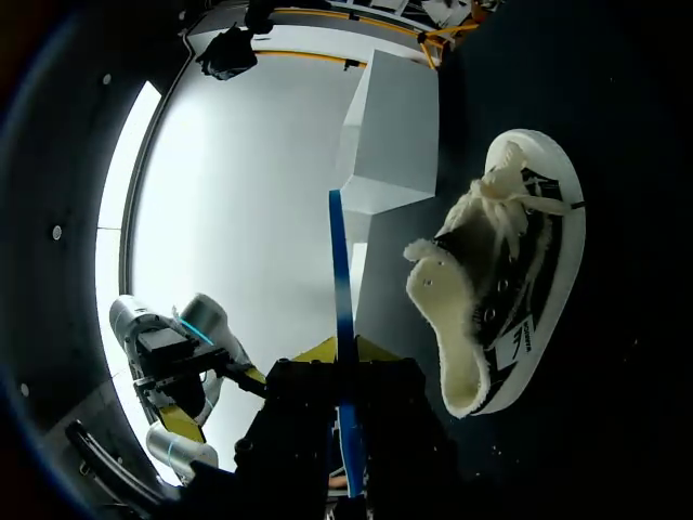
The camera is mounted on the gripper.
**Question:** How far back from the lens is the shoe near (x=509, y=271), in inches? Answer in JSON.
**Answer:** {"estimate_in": 4.3}

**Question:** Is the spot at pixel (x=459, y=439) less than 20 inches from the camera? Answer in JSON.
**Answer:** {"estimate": true}

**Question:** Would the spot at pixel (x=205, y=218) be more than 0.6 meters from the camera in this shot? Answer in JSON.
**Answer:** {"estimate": true}

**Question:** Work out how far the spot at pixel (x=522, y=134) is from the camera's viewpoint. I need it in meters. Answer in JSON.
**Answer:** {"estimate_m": 0.115}

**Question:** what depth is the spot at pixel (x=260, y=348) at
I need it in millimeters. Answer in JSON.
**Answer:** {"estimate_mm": 1569}

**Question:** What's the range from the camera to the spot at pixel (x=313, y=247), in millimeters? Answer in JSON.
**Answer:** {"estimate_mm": 1569}

